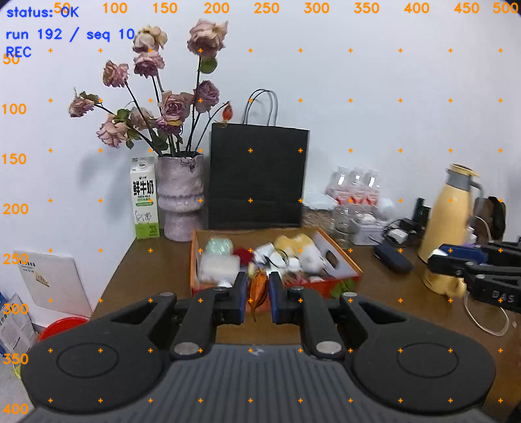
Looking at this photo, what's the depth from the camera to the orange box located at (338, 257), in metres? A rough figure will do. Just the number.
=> 0.53
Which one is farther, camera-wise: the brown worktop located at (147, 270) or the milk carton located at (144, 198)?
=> milk carton
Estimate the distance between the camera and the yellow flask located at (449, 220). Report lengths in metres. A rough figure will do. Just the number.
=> 0.53
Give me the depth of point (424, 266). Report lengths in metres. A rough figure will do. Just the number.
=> 0.59
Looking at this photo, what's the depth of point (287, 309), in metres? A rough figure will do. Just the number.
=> 0.09
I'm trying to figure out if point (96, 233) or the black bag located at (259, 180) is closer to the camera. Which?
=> black bag located at (259, 180)
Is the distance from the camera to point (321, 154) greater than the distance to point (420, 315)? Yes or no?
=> Yes
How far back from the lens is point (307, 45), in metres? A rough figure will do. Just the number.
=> 0.59
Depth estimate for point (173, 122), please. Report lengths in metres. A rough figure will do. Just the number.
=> 0.45
